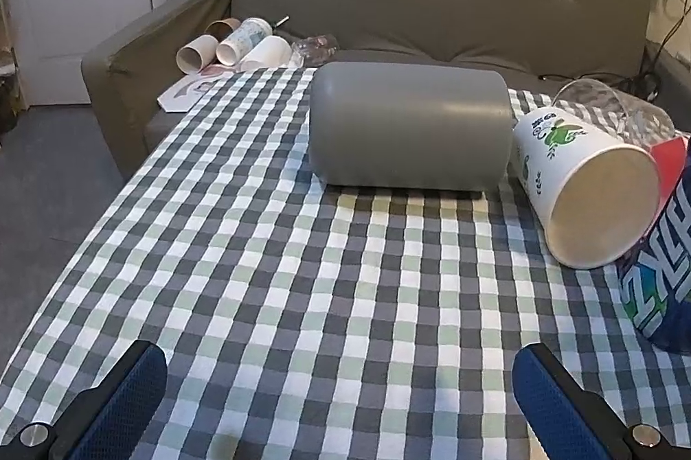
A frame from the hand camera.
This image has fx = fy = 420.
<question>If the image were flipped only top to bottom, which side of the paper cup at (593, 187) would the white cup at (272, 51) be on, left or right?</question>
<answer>left</answer>
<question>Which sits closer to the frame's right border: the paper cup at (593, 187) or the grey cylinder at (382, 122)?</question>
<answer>the paper cup</answer>
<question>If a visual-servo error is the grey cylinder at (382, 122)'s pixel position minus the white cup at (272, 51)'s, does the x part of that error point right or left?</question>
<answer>right</answer>
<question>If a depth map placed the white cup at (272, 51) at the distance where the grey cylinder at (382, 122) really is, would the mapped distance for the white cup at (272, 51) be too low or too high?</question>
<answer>too low</answer>
